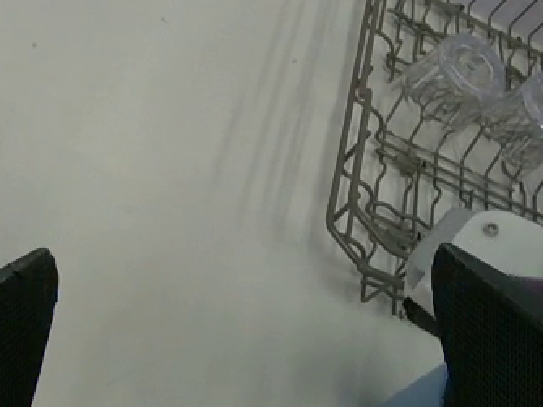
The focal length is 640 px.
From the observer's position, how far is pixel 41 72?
49.7 cm

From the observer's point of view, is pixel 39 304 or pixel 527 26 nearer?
pixel 39 304

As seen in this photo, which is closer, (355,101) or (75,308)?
(75,308)

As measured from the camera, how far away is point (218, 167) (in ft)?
1.699

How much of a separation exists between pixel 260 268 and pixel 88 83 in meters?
0.204

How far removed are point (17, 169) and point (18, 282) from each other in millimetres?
356

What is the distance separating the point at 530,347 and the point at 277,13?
574 mm

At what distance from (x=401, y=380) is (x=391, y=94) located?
0.283m

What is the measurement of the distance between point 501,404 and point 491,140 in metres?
0.588

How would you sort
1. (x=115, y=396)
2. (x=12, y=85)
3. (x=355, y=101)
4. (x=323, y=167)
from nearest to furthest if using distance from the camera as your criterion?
(x=115, y=396)
(x=12, y=85)
(x=323, y=167)
(x=355, y=101)

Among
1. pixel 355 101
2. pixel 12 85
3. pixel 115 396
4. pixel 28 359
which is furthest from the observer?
pixel 355 101

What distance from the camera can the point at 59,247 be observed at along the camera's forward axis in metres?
0.437

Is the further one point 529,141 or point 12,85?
point 529,141

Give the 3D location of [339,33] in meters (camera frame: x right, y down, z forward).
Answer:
(0.070, -0.176, 0.653)

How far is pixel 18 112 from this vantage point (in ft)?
1.549

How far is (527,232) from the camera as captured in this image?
0.253 m

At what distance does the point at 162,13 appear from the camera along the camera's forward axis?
0.574 m

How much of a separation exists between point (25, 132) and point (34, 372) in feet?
1.215

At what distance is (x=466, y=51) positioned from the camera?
0.557 meters

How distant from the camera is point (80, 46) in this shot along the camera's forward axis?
52.2 centimetres

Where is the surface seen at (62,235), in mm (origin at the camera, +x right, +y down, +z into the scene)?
(-147, 23, 442)

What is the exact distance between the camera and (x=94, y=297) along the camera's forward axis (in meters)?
0.430

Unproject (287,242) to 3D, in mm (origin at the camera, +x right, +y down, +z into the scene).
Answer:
(12, 31, 510)
